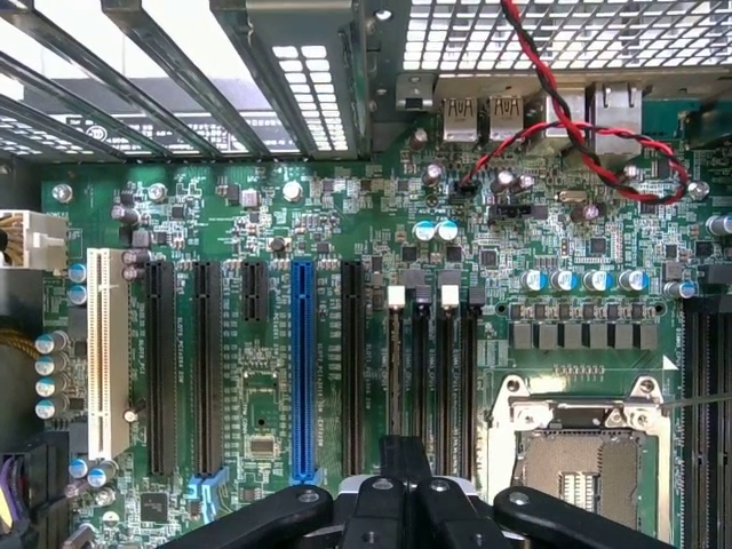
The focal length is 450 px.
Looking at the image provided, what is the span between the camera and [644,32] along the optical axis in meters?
0.129

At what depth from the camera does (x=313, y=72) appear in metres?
0.109

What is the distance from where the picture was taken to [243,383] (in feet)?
0.638

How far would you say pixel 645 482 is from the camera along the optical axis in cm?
19.0

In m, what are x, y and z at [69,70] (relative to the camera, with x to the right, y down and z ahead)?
(-0.073, -0.052, 0.110)

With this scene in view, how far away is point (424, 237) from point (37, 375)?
0.589 ft

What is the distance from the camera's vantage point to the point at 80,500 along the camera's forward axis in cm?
19.6

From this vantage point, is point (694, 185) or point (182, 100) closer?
point (182, 100)

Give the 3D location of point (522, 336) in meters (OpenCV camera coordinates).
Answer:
(0.065, 0.024, 0.186)

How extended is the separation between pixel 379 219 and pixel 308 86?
81 millimetres

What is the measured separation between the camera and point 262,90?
119 mm

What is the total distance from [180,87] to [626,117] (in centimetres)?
14.9

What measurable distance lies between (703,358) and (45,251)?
0.273 meters

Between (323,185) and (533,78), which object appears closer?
(533,78)

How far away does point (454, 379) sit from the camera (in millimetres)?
191

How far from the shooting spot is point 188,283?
194 mm

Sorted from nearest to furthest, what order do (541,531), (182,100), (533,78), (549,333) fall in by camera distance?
(541,531), (182,100), (533,78), (549,333)

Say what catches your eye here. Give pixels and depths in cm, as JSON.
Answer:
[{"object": "mobo", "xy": [264, 229], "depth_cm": 19.3}]
